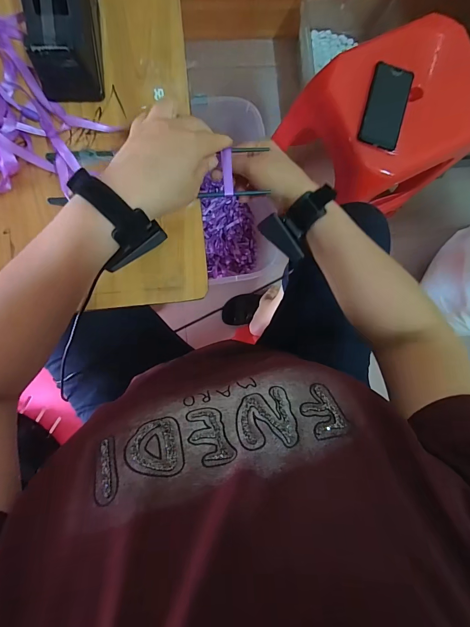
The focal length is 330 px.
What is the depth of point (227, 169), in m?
0.36
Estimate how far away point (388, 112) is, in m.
0.61
